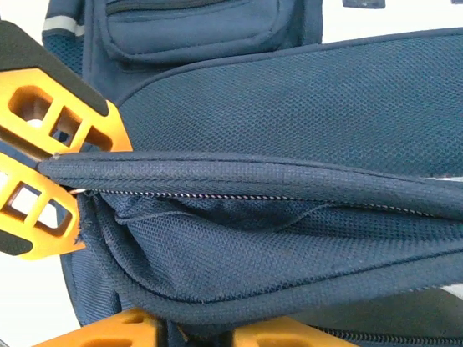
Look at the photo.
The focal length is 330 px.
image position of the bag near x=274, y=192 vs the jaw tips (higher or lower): Higher.
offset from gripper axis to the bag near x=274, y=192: Right: 0.02 m, up: 0.04 m.
